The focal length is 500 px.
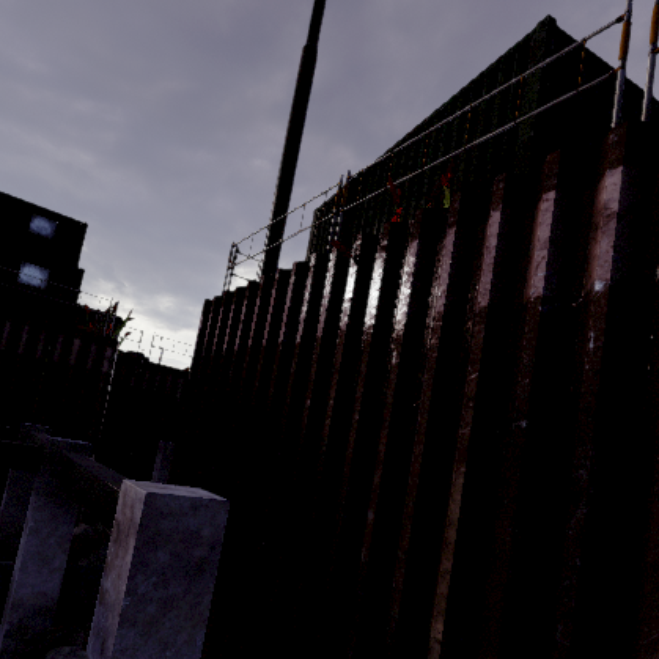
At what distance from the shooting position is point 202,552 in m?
3.24

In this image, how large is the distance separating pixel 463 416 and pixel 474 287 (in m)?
1.28

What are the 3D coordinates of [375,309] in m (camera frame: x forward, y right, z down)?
(5.76, 0.51, -0.21)

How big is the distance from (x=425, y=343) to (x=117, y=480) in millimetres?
3339

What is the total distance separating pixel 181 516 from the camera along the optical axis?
320 centimetres

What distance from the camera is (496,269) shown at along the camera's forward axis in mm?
4575

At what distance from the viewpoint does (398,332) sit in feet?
17.5

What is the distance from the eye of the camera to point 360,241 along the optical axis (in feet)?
21.0

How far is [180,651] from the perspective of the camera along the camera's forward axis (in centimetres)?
307

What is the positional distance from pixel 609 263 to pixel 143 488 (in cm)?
360

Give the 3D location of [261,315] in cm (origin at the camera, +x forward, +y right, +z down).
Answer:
(822, -110, -21)

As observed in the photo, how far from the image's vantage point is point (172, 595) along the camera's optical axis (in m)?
3.09

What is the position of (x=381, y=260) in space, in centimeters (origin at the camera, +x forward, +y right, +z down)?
(594, 59, -76)

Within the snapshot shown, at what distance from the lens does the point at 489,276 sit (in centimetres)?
458

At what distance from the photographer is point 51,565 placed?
685 cm

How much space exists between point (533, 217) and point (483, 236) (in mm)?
509

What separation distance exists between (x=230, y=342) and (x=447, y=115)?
4.88 meters
